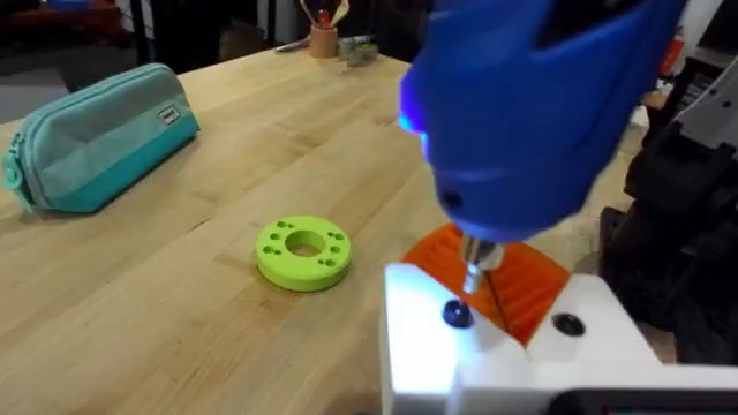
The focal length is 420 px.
[INFO] dist pixel <57, 134> to the teal pouch at <98, 137>: 38 mm.
[INFO] the teal pouch at <98, 137> camera depth: 405 mm.
[INFO] pixel <17, 197> ↔ pixel <17, 236> distance: 59 mm.
[INFO] pixel <245, 156> vs pixel <255, 331> nearer camera: Pixel <255, 331>.
[INFO] larger camera distance pixel <17, 236> or pixel <389, 212>: Pixel <389, 212>.
[INFO] pixel <245, 156> to pixel <255, 331> dist: 259 mm.
[INFO] more distant: pixel <57, 134> or pixel <279, 151>: Pixel <279, 151>.
